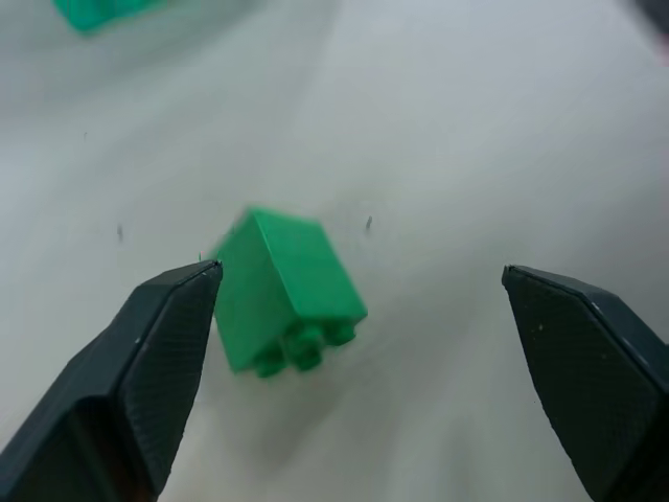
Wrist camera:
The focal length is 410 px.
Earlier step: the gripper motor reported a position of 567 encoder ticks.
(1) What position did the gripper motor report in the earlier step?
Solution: 567 encoder ticks
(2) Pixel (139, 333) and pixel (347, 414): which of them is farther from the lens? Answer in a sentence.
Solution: That would be pixel (347, 414).
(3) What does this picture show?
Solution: It shows a green toy building block lying on a pale surface between two dark gripper fingers.
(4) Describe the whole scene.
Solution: A green plastic building block with studs rests on a whitish surface marked with a few small dark specks. Dark gripper fingers reach in from the left and right edges. Another green item is partly visible at the top left, and something dark and blurry is cut off at the top right corner.
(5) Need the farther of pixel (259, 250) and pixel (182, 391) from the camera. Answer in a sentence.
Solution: Pixel (259, 250) is further away.
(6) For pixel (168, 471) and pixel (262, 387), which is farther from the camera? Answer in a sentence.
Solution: Pixel (262, 387) is more distant.
